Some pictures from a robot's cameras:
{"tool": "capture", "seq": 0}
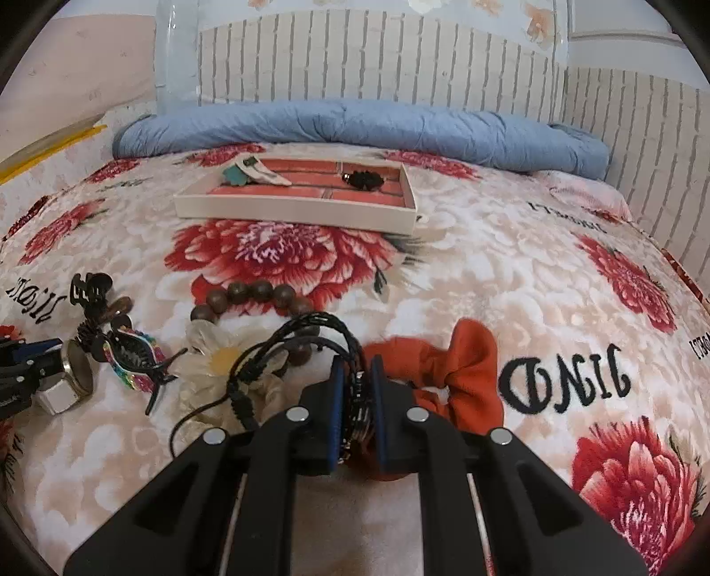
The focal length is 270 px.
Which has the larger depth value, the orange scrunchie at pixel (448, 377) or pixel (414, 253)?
Pixel (414, 253).
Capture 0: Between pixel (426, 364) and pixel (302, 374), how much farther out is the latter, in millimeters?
24 millimeters.
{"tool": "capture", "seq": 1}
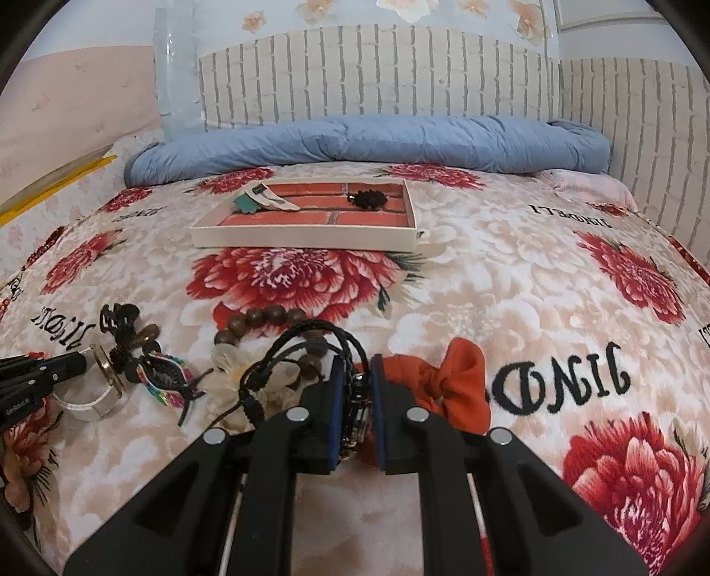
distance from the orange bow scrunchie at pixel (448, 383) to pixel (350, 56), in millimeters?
1326 millimeters.
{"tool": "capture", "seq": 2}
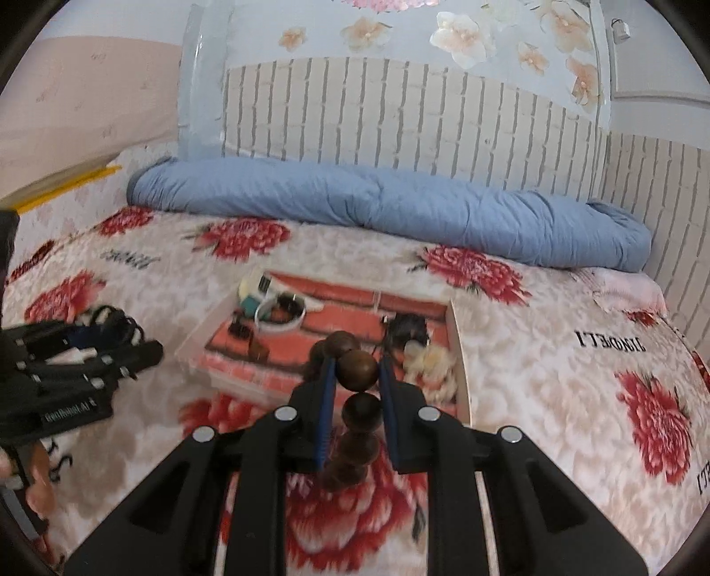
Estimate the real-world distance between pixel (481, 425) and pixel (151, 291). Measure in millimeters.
555 millimeters.
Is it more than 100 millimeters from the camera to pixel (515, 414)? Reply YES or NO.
YES.
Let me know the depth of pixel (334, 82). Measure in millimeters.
882 millimeters.
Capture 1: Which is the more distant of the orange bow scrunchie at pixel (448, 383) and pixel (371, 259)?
Pixel (371, 259).
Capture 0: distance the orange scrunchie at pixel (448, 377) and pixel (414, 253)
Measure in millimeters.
187 millimeters.
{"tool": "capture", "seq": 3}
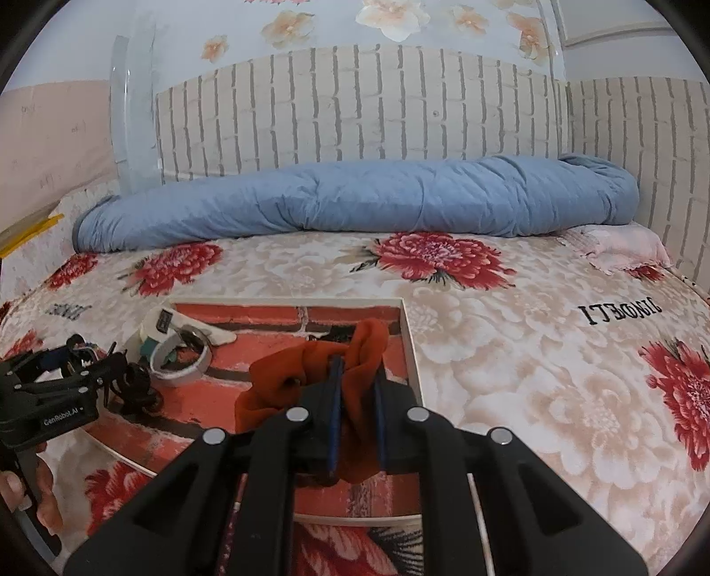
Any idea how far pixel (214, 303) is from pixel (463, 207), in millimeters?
538 millimeters.
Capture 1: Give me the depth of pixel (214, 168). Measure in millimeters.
811 millimeters.
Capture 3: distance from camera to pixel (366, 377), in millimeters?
108 millimeters.
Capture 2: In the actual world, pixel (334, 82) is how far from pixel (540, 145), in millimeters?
912 millimeters.
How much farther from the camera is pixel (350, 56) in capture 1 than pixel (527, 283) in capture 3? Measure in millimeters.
492 millimeters.
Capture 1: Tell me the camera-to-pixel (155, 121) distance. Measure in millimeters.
918 millimeters.
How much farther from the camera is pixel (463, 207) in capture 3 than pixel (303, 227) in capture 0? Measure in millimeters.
253 millimeters.
